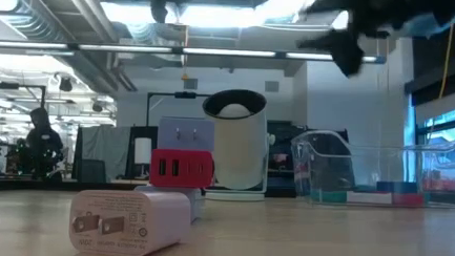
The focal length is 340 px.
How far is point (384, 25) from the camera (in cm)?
47.3
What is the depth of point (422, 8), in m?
0.465
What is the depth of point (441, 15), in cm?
48.1
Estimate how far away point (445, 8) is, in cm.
47.2
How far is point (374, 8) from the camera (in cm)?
44.9
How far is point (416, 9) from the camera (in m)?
0.464
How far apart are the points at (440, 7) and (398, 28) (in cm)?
5.9
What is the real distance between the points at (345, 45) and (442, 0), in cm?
13.4
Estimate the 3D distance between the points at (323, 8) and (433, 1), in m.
0.156
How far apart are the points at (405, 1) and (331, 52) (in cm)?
10.8
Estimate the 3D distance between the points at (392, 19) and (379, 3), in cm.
3.4
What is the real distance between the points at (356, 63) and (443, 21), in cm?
12.5
